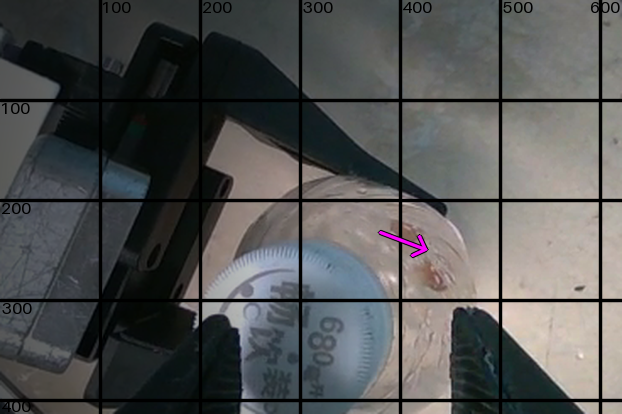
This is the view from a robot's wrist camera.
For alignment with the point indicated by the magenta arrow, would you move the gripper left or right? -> Right
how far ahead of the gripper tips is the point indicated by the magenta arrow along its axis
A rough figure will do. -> 74 mm
